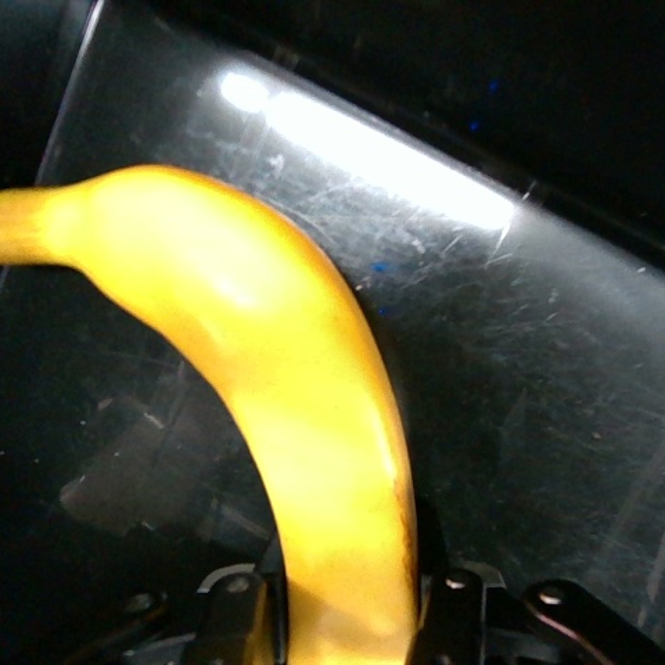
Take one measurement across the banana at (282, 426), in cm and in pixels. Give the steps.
Physical span ≈ 11.4 cm
Endpoints: (93, 178), (415, 600)
Apparent span = √((415 − 93)² + (600 − 178)²) = 531 px
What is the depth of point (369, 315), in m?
0.143
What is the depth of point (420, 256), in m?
0.141
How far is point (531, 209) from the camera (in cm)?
14.1
